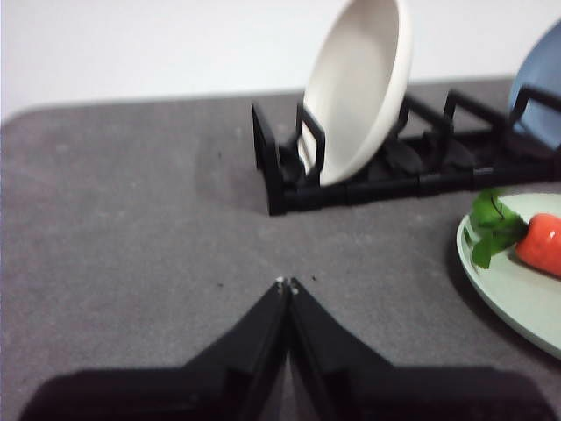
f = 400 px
Could you figure out which of the spot at <230, 167> and the spot at <120, 210> is farther away? the spot at <230, 167>
Give the pixel coordinates of the carrot. <542, 246>
